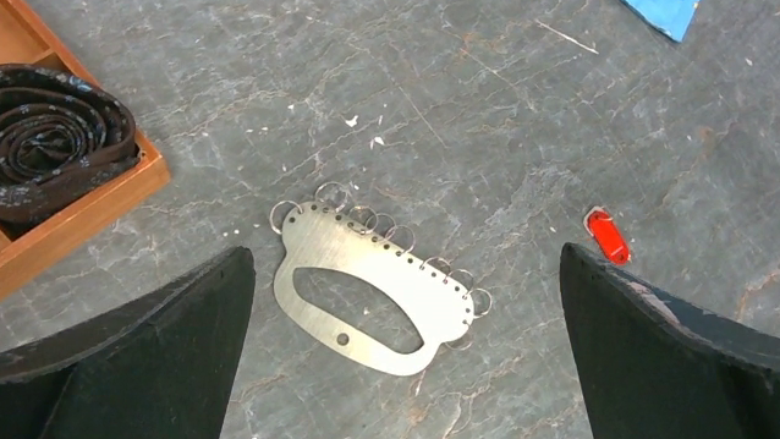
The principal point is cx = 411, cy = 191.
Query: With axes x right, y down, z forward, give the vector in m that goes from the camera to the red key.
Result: (0.157, 0.029, 0.443)
